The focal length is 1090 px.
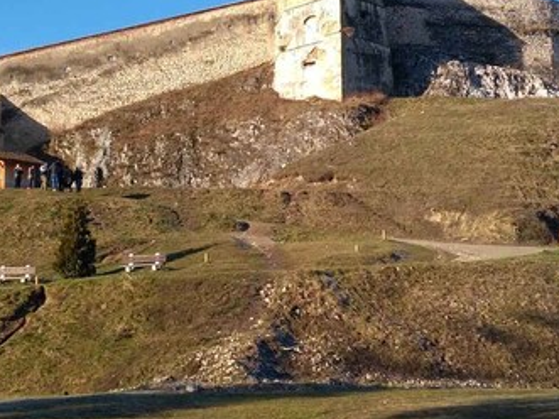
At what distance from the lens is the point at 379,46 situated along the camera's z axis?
224 feet

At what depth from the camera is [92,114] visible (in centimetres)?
6900

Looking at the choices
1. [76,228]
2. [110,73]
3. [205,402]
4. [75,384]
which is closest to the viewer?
[205,402]

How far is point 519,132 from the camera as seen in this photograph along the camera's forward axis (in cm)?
5529

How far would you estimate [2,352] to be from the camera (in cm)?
2888

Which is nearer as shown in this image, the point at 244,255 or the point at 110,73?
the point at 244,255

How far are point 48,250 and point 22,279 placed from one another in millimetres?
6050

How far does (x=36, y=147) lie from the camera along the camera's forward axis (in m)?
68.4

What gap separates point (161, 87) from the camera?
6963cm

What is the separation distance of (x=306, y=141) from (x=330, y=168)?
724cm

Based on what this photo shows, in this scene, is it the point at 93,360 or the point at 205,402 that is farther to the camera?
the point at 93,360

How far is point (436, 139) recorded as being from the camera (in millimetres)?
55908

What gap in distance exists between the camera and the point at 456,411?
1911 centimetres

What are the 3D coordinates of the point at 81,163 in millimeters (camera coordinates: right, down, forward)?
(-11896, -2807, 64985)

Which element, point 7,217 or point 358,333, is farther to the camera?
point 7,217

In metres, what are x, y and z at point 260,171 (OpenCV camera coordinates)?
(-1.05, -2.12, 60.10)

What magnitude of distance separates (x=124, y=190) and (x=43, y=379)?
26752mm

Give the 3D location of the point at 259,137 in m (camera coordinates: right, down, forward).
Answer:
(-1.19, -4.15, 62.49)

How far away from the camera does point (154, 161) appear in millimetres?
62777

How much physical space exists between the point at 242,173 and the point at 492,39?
22936 mm

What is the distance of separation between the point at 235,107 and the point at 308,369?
4130 cm

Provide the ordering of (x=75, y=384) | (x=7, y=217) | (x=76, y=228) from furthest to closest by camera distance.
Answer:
(x=7, y=217) → (x=76, y=228) → (x=75, y=384)

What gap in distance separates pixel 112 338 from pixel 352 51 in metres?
40.2
